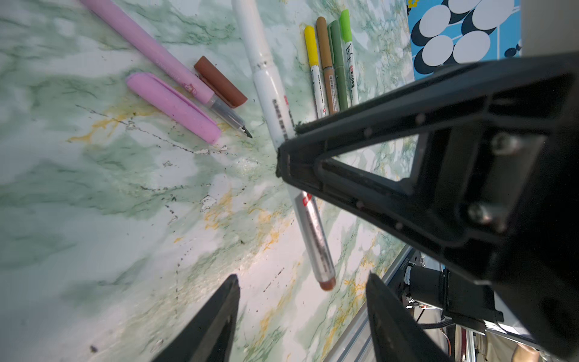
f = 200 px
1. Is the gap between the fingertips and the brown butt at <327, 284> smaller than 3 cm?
Yes.
